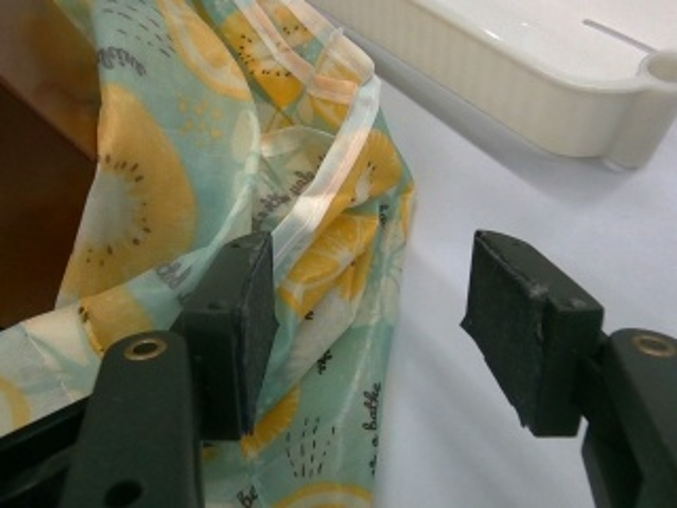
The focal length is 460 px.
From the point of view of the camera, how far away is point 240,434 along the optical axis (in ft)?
0.237

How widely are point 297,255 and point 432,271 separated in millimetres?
59

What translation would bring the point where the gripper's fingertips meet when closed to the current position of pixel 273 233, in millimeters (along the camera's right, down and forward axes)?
(-27, -11, 3)

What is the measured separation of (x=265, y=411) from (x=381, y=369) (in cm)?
3.6

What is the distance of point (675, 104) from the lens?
0.135m

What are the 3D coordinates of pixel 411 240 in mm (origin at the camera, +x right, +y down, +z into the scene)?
(27, -5, 167)

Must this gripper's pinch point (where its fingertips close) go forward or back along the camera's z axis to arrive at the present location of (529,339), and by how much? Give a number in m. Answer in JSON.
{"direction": "back", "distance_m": 0.035}

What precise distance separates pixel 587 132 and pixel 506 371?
0.106 metres

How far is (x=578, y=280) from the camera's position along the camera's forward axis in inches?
5.72

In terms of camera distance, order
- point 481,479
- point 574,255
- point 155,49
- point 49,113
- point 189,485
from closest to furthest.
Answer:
1. point 189,485
2. point 49,113
3. point 155,49
4. point 481,479
5. point 574,255

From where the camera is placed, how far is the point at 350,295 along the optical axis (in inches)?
5.59

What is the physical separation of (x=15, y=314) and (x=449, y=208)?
0.443 ft

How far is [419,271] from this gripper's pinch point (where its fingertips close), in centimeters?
5.0

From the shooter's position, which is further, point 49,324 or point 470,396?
point 470,396

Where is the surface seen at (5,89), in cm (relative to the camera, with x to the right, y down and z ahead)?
(-5.2, -2.6, 7.2)

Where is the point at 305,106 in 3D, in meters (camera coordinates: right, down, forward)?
(-0.011, -0.052, 0.162)

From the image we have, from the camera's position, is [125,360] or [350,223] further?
[350,223]

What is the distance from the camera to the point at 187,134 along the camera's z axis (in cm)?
10.1

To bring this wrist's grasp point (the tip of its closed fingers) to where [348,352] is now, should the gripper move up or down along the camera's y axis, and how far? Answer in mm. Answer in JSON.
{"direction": "down", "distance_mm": 23}

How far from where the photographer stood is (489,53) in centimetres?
16.0

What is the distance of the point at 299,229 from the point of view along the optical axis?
11.6cm

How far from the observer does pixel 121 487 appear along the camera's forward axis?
4.6 cm

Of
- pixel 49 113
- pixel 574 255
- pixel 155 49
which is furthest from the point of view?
pixel 574 255

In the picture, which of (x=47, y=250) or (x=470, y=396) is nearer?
(x=47, y=250)

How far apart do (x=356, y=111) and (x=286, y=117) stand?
0.165ft

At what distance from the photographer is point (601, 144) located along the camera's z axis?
0.156 meters
